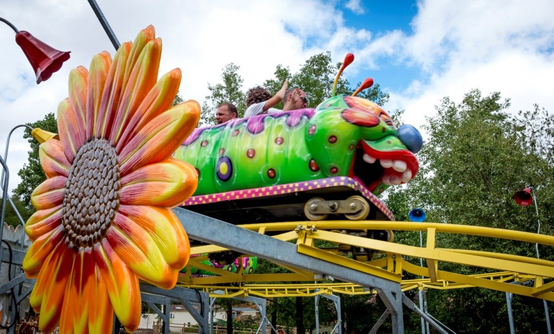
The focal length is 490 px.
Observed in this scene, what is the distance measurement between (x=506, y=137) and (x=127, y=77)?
684 inches

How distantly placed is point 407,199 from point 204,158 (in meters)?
15.3

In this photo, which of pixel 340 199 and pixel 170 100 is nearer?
pixel 170 100

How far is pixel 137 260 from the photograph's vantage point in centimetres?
176

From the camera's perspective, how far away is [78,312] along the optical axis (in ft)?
6.59

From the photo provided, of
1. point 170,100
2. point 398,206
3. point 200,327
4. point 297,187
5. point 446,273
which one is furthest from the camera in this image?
point 398,206

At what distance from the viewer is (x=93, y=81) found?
2.36 meters

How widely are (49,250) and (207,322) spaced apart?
368 centimetres

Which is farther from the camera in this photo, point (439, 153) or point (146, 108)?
point (439, 153)

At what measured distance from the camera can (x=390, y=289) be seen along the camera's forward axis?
3795 mm

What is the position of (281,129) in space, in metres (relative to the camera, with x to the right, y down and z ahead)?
(0.03, -0.31, 3.96)

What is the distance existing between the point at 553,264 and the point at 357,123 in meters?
1.64

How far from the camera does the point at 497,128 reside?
1773 centimetres

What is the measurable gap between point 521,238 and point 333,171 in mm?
1306

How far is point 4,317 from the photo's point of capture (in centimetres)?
525

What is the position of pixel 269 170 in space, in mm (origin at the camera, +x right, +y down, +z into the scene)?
(-62, 27, 3842)

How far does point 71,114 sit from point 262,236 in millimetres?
1221

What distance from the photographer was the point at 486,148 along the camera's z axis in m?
16.1

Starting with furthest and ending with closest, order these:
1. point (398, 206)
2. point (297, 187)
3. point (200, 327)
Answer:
point (398, 206) → point (200, 327) → point (297, 187)

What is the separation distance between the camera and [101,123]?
220 centimetres

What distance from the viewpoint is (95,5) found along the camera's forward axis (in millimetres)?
3346

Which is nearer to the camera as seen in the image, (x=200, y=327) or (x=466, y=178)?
(x=200, y=327)

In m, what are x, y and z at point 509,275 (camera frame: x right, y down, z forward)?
(3.54, 1.65, 7.46)
